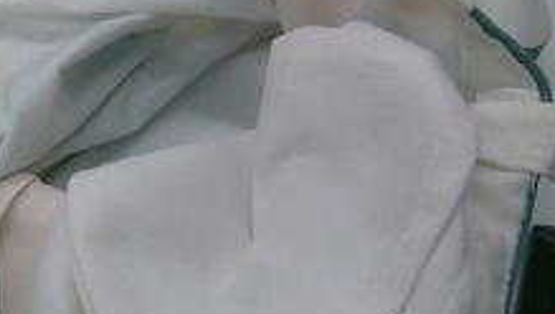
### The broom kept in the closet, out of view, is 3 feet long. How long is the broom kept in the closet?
The broom is 3 feet long.

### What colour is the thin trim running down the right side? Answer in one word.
Green

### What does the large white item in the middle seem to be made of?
It seems to be made of woven fabric.

### In this picture, how far from the camera is the surface at (429, 69)?
180 millimetres

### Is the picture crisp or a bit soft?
A bit soft and blurry

